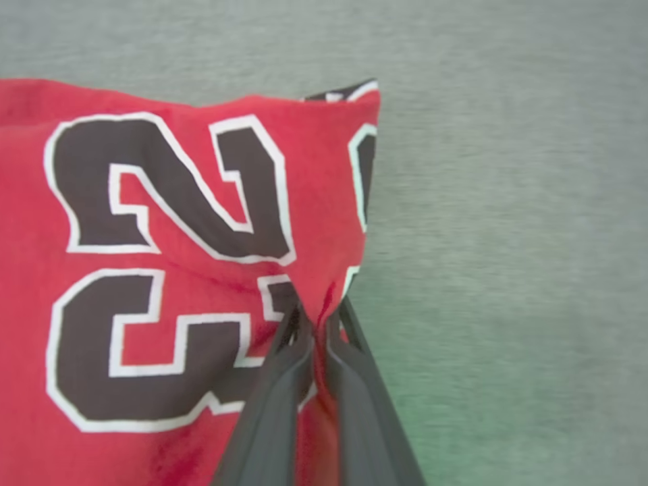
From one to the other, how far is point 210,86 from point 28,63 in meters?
0.10

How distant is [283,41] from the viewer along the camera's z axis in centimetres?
17.7

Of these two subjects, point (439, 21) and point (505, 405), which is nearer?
point (505, 405)

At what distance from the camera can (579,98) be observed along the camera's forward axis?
16.9cm

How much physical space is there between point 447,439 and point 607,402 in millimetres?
66

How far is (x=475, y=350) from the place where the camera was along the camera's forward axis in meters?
0.14

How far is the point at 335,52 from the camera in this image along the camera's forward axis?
175 millimetres

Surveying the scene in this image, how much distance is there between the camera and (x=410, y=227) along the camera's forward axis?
5.81 inches

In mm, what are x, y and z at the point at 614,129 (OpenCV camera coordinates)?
(138, -54, 165)

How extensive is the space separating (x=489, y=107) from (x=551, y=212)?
5.7 centimetres

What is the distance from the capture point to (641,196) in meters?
0.16

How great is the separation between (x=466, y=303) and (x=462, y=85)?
0.10 meters

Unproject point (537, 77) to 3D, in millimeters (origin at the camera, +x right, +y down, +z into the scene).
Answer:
(105, -81, 172)

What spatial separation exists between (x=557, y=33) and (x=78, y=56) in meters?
0.25

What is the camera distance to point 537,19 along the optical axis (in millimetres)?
185

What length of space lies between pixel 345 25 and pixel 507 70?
84mm

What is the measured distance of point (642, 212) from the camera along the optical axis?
0.506 ft

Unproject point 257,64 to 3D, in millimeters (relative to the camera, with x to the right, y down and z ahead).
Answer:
(-33, -89, 172)

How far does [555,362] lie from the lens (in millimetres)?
137

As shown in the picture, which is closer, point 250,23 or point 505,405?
point 505,405
